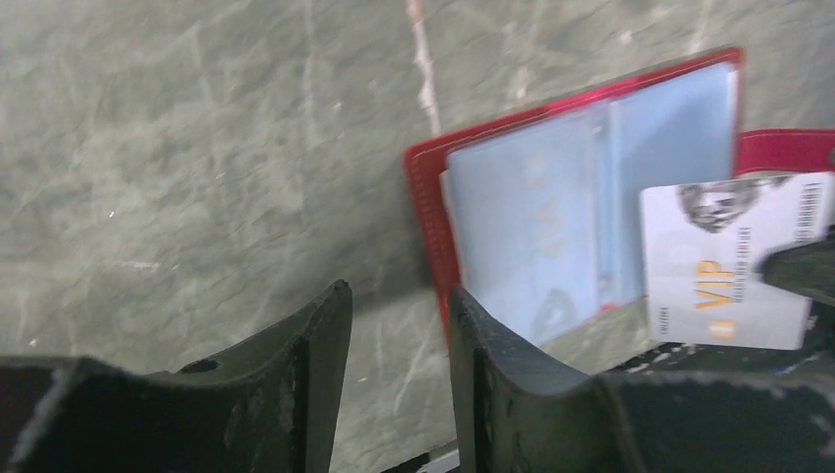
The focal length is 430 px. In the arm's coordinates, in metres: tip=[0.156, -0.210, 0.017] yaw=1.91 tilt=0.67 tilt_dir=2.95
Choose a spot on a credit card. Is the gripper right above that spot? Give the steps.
Credit card: at (729, 261)
Where the gripper would land: (386, 274)
Offset right in the picture ≈ 0.121 m
Offset up in the picture ≈ 0.006 m
Picture right, in the arm's axes = (cos(yaw), sin(yaw)) = (cos(1.91), sin(1.91)) = (-0.333, 0.943)
Picture up, in the arm's axes = (-sin(yaw), cos(yaw)) = (-0.943, -0.333)
Move = offset right × picture right + offset up × picture up = 0.121 × (-0.333, 0.943) + 0.006 × (-0.943, -0.333) = (-0.046, 0.112) m
Goal = tip + move = (0.156, -0.210) + (-0.046, 0.112) = (0.110, -0.098) m
Length of the move = √((-0.046)² + 0.112²) = 0.121 m
Lined up (within 0.02 m)? 0.121 ≥ 0.02, so no
